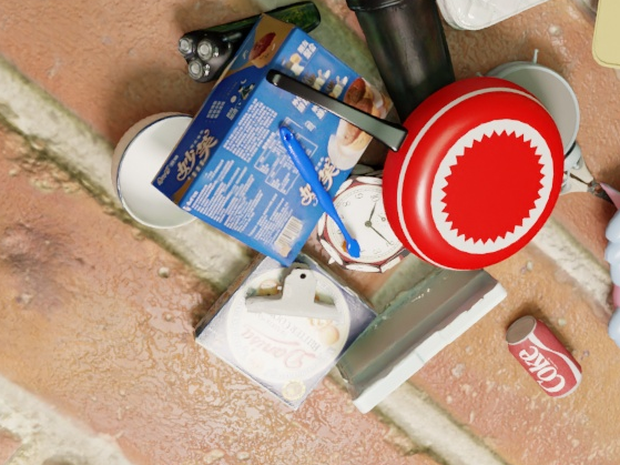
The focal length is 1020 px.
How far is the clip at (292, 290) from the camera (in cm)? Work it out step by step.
Opposite edges: (245, 305), (339, 313)
Real size across the line of sight ≈ 9.9 cm
Size in the image = sqrt((339 - 245)^2 + (313 - 305)^2) = 94 px
Depth = focal length * real size / size in the image = 1020 * 9.9 / 94 = 107.4 cm
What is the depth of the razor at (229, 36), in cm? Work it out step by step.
Opposite edges: (182, 57), (321, 19)
Real size across the line of sight ≈ 14.6 cm
Size in the image = sqrt((321 - 182)^2 + (57 - 19)^2) = 144 px
Depth = focal length * real size / size in the image = 1020 * 14.6 / 144 = 103.4 cm
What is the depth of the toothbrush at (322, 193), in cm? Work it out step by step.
Opposite edges: (280, 126), (358, 257)
Real size across the line of sight ≈ 15.3 cm
Size in the image = sqrt((358 - 280)^2 + (257 - 126)^2) = 152 px
Depth = focal length * real size / size in the image = 1020 * 15.3 / 152 = 102.7 cm
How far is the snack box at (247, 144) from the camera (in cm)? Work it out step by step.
Opposite edges: (330, 51), (214, 227)
Real size across the line of sight ≈ 21.1 cm
Size in the image = sqrt((330 - 214)^2 + (227 - 51)^2) = 211 px
Depth = focal length * real size / size in the image = 1020 * 21.1 / 211 = 102.0 cm
